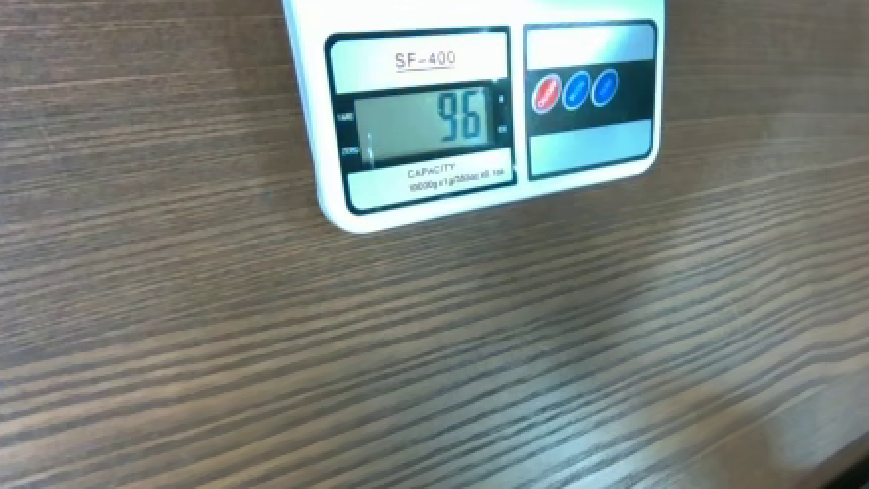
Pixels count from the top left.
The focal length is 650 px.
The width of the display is 2 centimetres.
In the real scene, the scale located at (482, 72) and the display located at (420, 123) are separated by 3 centimetres, point to point.
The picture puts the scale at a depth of 22 centimetres.
